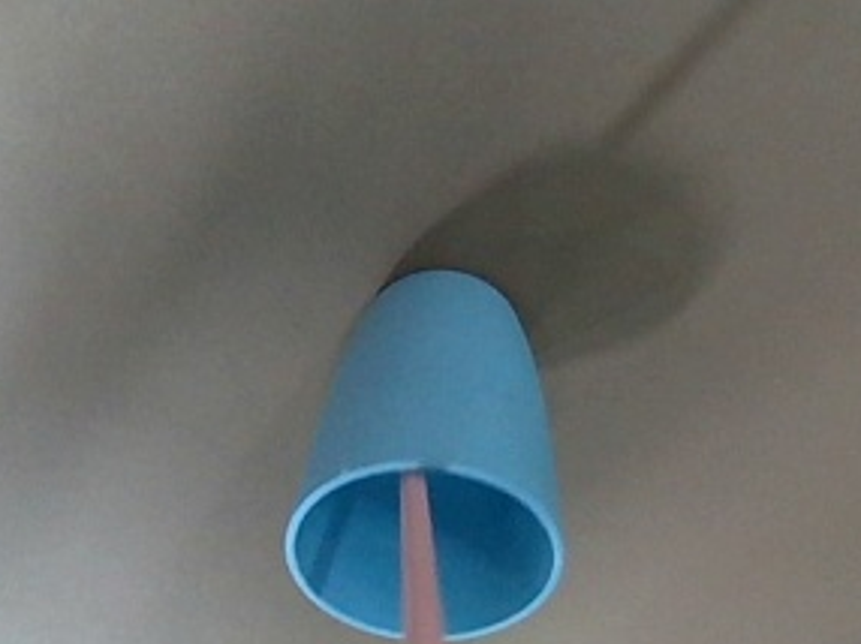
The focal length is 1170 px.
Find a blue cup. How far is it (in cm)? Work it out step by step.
Location: (438, 386)
Edge pixels: (320, 422), (559, 497)
Apparent span = √((559 − 320)² + (497 − 422)²) = 250 px
True span ≈ 7.0 cm
Distance = focal length × true span / apparent span = 1170 × 7.0 / 250 = 32.8 cm
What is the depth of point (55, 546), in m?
0.496
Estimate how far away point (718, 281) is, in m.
0.386
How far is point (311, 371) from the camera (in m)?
0.420
